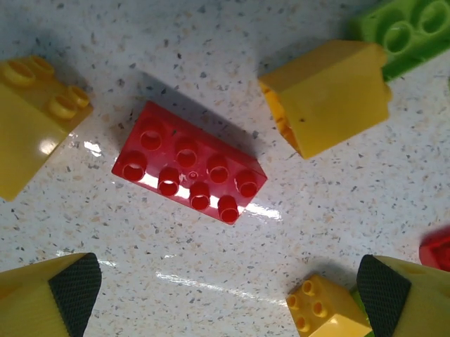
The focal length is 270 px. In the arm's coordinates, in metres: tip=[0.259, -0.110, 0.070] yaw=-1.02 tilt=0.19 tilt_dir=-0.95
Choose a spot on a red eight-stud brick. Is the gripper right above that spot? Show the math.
Red eight-stud brick: at (190, 173)
Where the gripper would land: (213, 205)
Gap right in the image: about -0.010 m
Gap up in the image: about 0.017 m
Image right, in the arm's axes = (cos(yaw), sin(yaw)) = (cos(-1.02), sin(-1.02)) = (0.523, -0.852)
Image up, in the arm's axes = (-sin(yaw), cos(yaw)) = (0.852, 0.523)
Move = gap right * image right + gap up * image up = -0.010 * (0.523, -0.852) + 0.017 * (0.852, 0.523) = (0.009, 0.017) m
Target = tip + move = (0.259, -0.110) + (0.009, 0.017) = (0.268, -0.093) m
Length of the move = sqrt(0.009^2 + 0.017^2) = 0.019 m
Lined up (within 0.02 m)? 0.019 < 0.02, so yes
